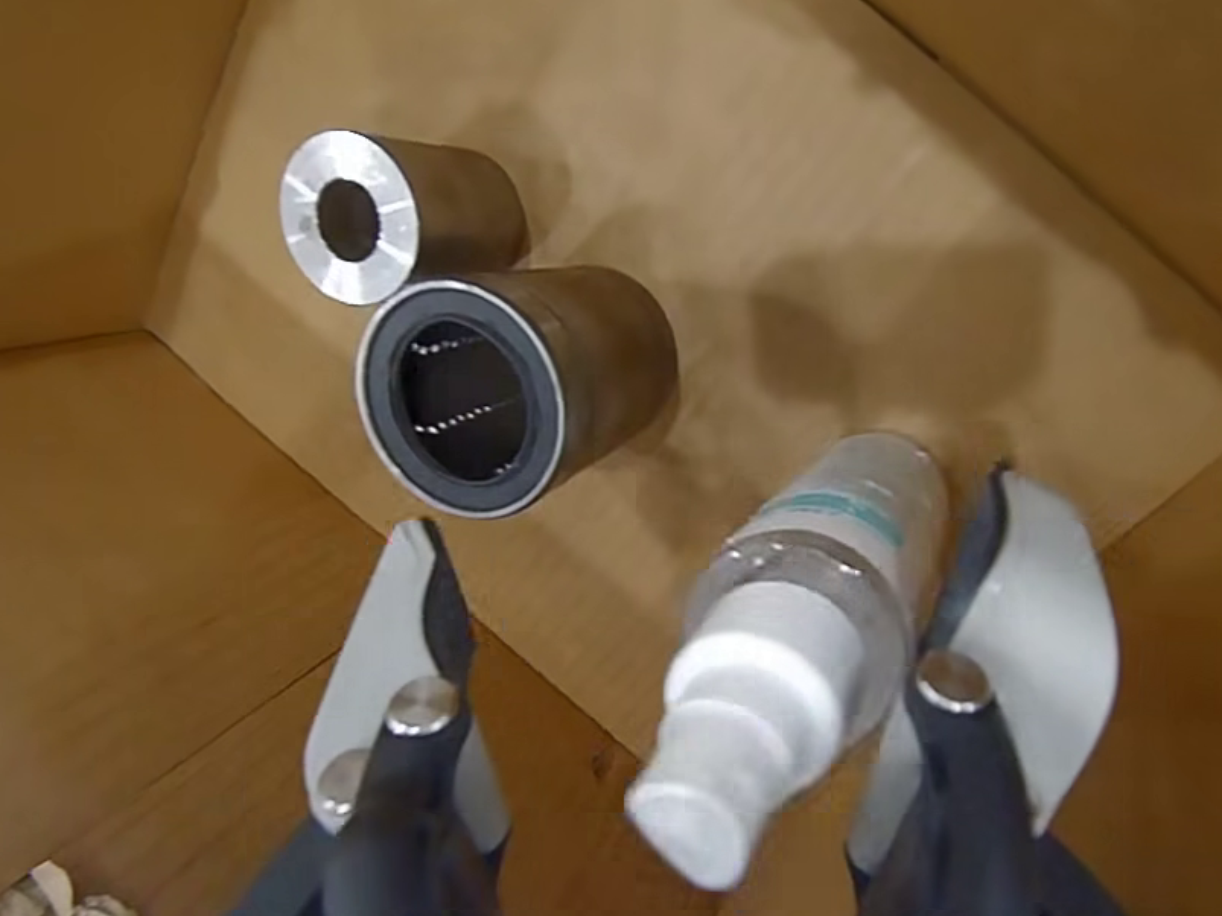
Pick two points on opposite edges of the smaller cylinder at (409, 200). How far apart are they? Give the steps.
True span: about 5.8 cm
Endpoints: (285, 236), (506, 174)
Span in pixels = sqrt((506 - 285)^2 + (236 - 174)^2) = 230 px
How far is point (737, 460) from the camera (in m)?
0.212
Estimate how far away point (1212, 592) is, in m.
0.141
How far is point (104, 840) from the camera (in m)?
0.149
